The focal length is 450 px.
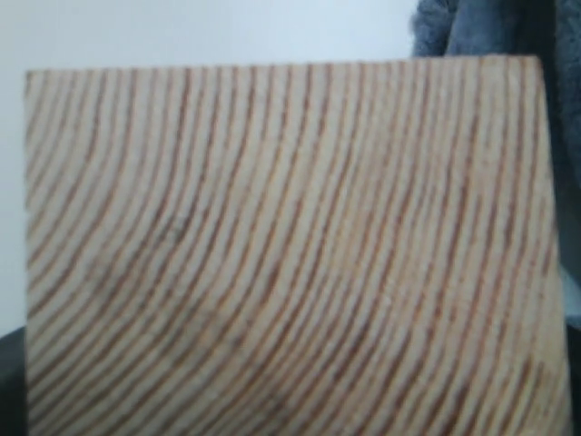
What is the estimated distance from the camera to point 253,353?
6.5cm

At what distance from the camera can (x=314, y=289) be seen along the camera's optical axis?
6.6cm

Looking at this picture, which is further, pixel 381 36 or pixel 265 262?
pixel 381 36

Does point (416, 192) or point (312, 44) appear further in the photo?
point (312, 44)

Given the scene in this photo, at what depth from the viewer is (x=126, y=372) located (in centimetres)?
6.5

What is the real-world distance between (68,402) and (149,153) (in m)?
0.038

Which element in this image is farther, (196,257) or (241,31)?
(241,31)

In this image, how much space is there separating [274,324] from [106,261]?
2.6 cm

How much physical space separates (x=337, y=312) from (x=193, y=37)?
14.9 cm

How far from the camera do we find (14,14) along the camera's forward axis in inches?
7.23

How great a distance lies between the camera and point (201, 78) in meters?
0.068

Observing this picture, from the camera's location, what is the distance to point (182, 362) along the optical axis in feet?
0.214

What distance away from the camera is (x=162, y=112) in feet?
0.223

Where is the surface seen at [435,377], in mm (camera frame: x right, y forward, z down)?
(21, 65, 26)

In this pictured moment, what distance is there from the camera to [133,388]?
65 mm

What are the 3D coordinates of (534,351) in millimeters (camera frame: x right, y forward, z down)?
(36, 67, 23)

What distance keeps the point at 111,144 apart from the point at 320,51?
0.423 ft

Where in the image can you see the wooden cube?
(290, 246)
